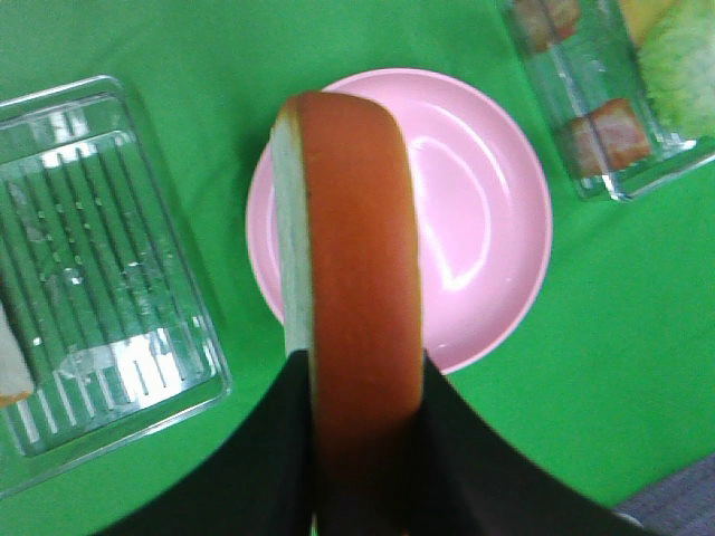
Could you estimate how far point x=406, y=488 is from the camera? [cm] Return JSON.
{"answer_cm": 8.9}
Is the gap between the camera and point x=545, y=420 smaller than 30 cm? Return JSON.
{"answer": false}
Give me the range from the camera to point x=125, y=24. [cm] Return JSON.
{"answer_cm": 36.0}
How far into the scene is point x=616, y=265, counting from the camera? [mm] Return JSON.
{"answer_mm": 436}
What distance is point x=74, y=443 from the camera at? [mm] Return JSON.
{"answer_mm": 333}
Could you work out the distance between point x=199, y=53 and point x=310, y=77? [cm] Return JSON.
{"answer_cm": 7.5}
